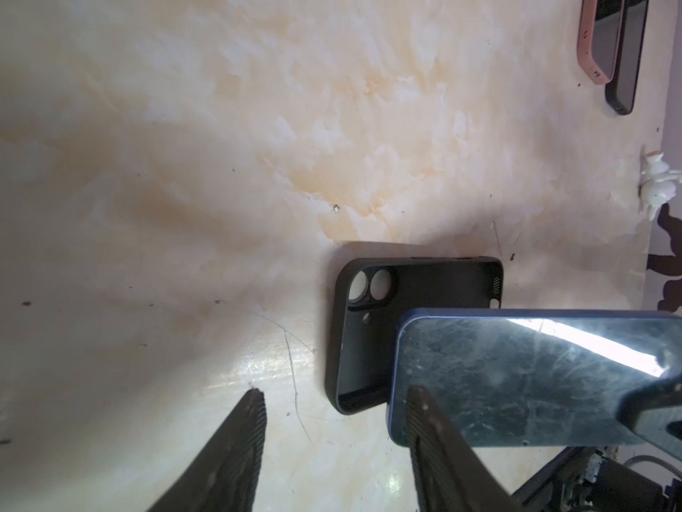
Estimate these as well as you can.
### Find the real distance, not the image one, between the spot at pixel (x=561, y=138) and the phone case at pixel (x=362, y=319). No need to be exact. Don't use digits.
twenty-seven centimetres

### Quick one: depth of the phone case at pixel (x=362, y=319)? No need to be exact. Don't use digits.
fifteen centimetres

### Say which is nearer to the lens: the spot at pixel (x=637, y=253) or the spot at pixel (x=221, y=341).
the spot at pixel (x=221, y=341)

### Work out how far the spot at pixel (x=462, y=450) is from the camera's viewpoint. No need to be exact. Don't use digits.
seven centimetres

### The spot at pixel (x=574, y=290) farther than the spot at pixel (x=176, y=123) by? No need to be exact. Don't use digits.
twenty-three centimetres

### Tell me whether the spot at pixel (x=14, y=221) is closer to the camera than the spot at pixel (x=561, y=138). (Y/N)
Y

### What's the spatial distance between the spot at pixel (x=176, y=123) and the spot at pixel (x=462, y=450)? No need to be exact. Don't use digits.
twelve centimetres

